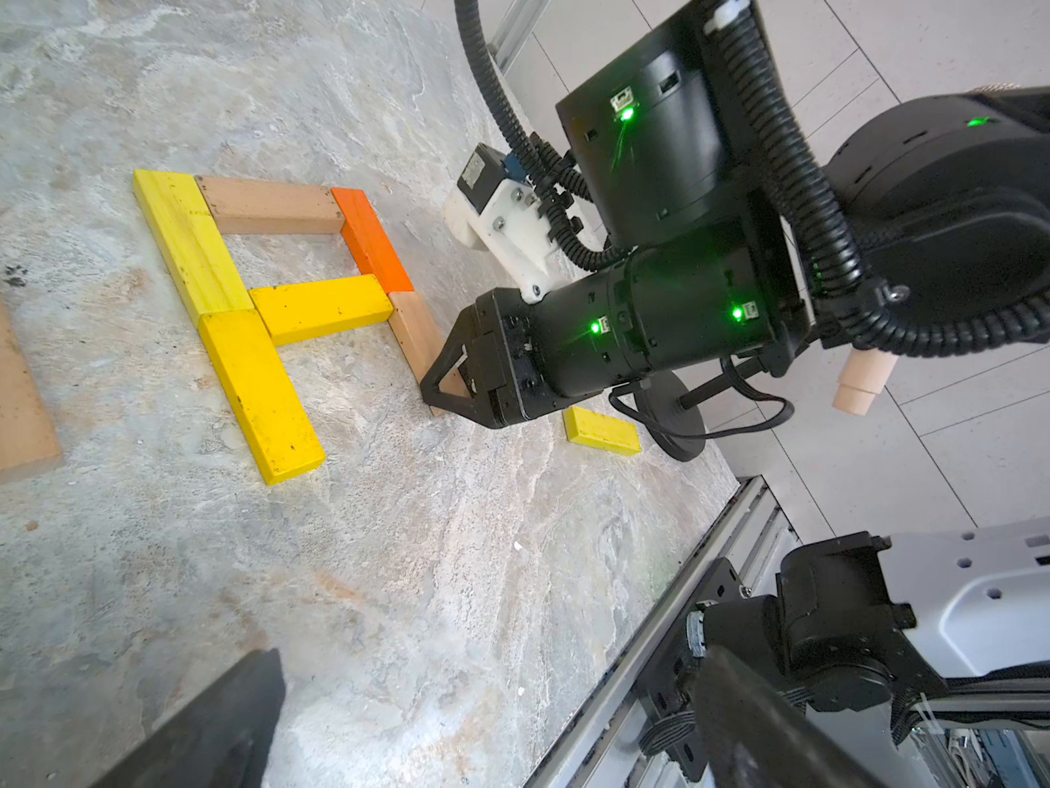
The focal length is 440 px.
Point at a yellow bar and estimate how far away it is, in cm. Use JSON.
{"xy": [310, 310], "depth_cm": 27.0}
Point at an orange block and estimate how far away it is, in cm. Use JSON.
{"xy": [371, 250], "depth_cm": 32.4}
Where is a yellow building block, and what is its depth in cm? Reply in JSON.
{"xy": [594, 431], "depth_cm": 40.0}
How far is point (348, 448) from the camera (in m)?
0.261
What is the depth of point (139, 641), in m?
0.175
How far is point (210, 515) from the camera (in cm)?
20.7
